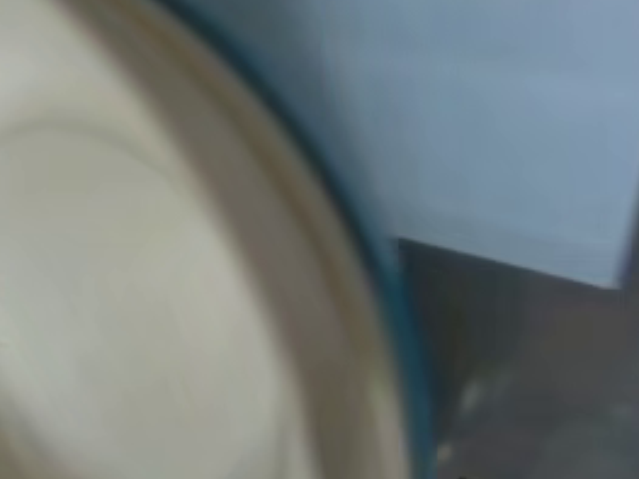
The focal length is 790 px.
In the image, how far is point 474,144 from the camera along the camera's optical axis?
173 millimetres

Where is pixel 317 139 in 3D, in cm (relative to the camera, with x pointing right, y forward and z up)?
(-0.1, 18.7, 2.4)

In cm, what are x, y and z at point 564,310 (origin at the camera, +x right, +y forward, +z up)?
(5.5, 17.6, -1.6)

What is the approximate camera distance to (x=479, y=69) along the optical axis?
0.17 m

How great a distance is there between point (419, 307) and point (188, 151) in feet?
0.27

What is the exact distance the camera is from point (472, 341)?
0.19 meters

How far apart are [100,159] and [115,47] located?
6.6 cm

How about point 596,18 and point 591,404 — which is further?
point 591,404

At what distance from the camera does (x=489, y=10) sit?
0.17 meters

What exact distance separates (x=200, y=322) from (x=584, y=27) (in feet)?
0.36

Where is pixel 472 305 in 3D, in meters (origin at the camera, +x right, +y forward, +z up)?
(0.036, 0.184, -0.015)

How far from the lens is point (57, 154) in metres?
0.19

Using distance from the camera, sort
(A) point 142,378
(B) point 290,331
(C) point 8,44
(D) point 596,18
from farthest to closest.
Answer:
(A) point 142,378, (C) point 8,44, (D) point 596,18, (B) point 290,331

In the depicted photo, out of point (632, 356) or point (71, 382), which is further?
point (71, 382)

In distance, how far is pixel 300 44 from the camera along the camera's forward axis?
183mm

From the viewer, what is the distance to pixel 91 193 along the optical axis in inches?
7.60

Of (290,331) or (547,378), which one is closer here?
(290,331)

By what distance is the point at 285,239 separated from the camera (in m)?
0.14

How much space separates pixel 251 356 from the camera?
7.41 inches

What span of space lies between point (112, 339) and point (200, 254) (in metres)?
0.04

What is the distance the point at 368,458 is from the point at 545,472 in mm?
71

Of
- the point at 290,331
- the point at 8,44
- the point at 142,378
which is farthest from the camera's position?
the point at 142,378
